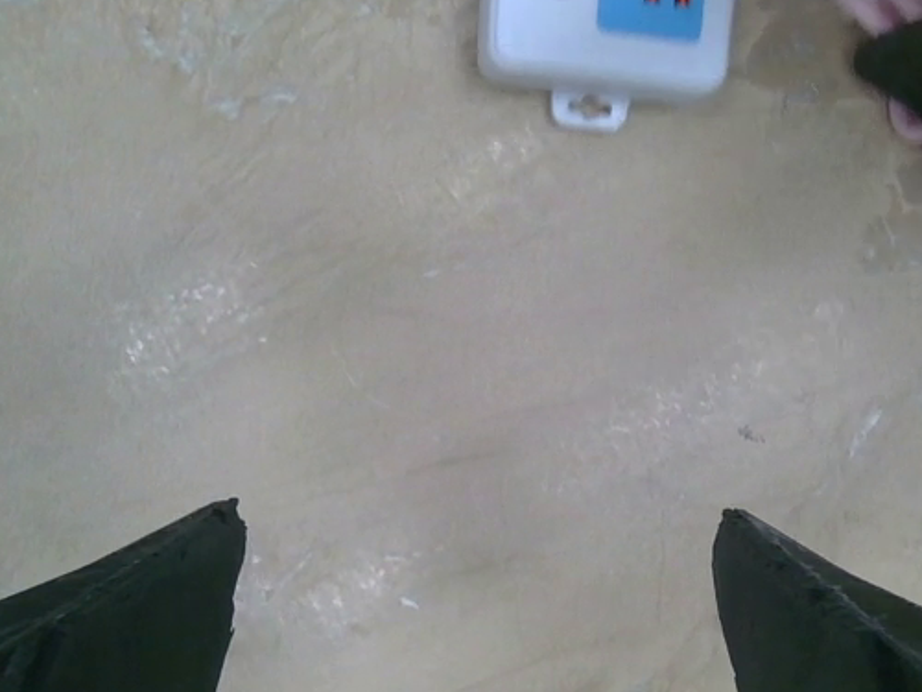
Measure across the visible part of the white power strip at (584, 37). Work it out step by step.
Real size: about 7.9 cm
Opposite edges: (480, 37), (729, 37)
Apparent size = 729 - 480 = 249 px
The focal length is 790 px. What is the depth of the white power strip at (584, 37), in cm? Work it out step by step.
Depth = focal length * real size / apparent size = 790 * 7.9 / 249 = 25.1 cm
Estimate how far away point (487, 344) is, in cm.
28.6
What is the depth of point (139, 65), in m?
0.248
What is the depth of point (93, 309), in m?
0.260
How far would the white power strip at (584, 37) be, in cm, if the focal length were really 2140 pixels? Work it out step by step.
Depth = focal length * real size / apparent size = 2140 * 7.9 / 249 = 67.9 cm
